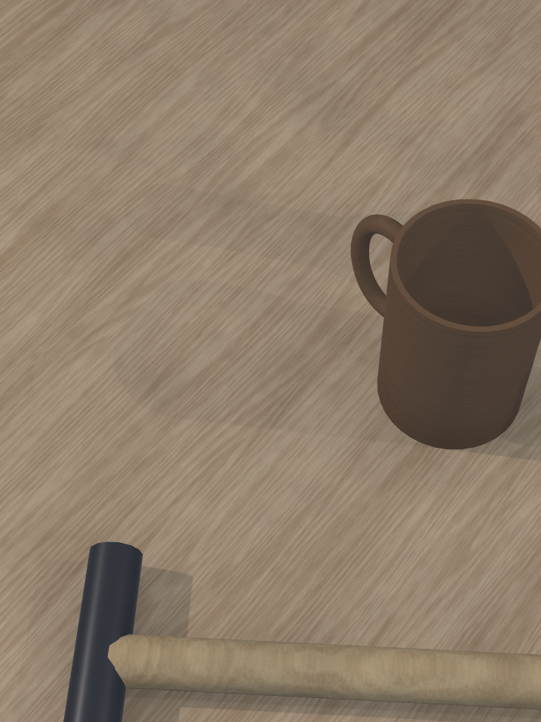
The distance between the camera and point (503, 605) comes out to 59.1 cm.
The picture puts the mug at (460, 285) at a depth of 64.5 cm.
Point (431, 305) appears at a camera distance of 65.9 cm.
